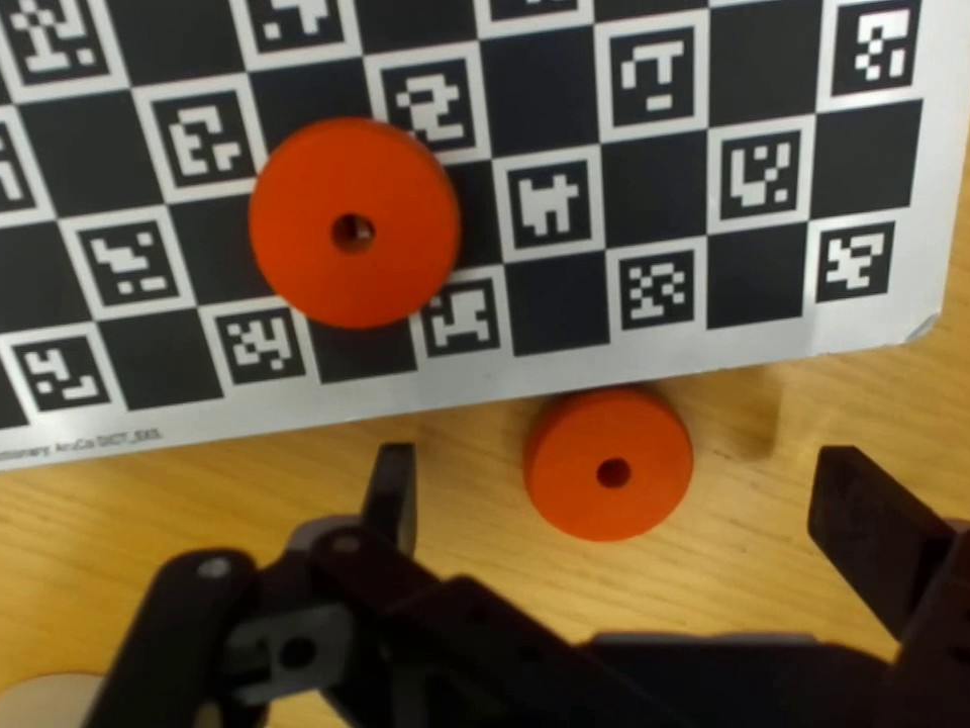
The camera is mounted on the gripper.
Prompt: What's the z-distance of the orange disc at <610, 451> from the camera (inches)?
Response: 6.3 inches

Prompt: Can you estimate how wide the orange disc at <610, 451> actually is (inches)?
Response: 1.4 inches

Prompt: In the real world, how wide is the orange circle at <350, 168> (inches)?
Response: 1.4 inches

